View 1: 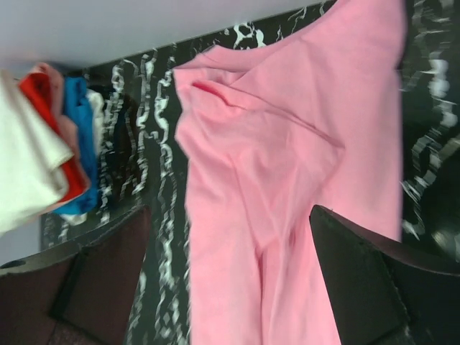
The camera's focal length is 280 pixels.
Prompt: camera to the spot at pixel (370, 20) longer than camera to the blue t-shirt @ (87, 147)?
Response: no

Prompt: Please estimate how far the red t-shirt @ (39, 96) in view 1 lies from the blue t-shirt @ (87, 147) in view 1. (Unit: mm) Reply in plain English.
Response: My estimate is 96 mm.

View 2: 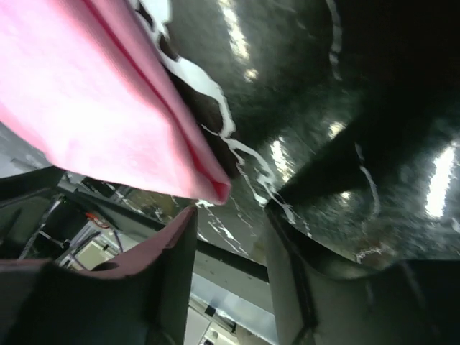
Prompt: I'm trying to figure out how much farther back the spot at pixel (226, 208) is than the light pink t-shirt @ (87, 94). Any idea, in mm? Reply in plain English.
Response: 52 mm, approximately.

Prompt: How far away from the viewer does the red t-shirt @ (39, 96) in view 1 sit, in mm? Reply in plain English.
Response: That's 409 mm.

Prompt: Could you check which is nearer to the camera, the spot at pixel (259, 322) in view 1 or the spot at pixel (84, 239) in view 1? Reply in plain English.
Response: I'd say the spot at pixel (84, 239) in view 1.

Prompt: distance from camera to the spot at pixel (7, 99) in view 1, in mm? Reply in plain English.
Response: I'd estimate 400 mm.

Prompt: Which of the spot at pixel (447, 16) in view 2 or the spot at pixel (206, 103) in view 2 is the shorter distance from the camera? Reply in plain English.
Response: Pretty sure it's the spot at pixel (447, 16) in view 2.

